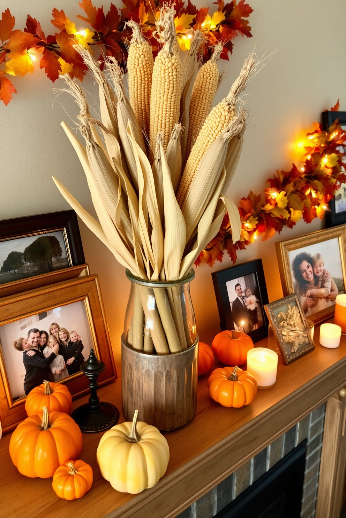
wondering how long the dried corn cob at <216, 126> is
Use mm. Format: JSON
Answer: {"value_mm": 221}
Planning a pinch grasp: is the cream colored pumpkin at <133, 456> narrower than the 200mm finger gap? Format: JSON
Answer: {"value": true}
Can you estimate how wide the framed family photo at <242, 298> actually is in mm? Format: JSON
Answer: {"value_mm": 111}
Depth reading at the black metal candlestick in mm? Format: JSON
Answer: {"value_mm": 881}
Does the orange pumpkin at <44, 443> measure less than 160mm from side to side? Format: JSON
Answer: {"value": true}
